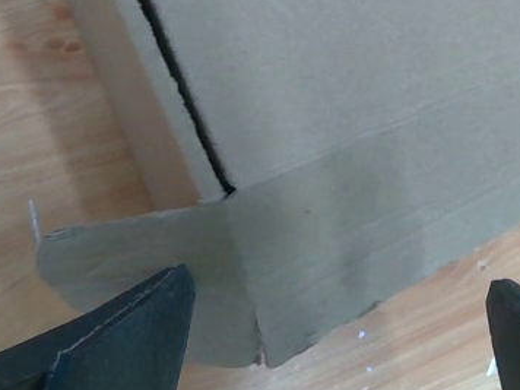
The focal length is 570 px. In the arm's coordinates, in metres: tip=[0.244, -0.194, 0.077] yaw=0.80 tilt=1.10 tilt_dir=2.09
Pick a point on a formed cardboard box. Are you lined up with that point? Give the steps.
Formed cardboard box: pixel (365, 60)
Where the gripper would land if it went straight down: (310, 284)
Offset right in the image ~ 0.008 m
Offset up in the image ~ 0.064 m
Image right, in the arm's axes = (cos(yaw), sin(yaw)) = (cos(0.80), sin(0.80)) = (0.697, 0.717)
Image up, in the arm's axes = (-sin(yaw), cos(yaw)) = (-0.717, 0.697)
Move = offset right * image right + offset up * image up = 0.008 * (0.697, 0.717) + 0.064 * (-0.717, 0.697) = (-0.040, 0.050) m
Goal = tip + move = (0.244, -0.194) + (-0.040, 0.050) = (0.204, -0.144) m
Length of the move = sqrt((-0.040)**2 + 0.050**2) = 0.064 m
Lined up (within 0.02 m)? 0.064 >= 0.02, so no
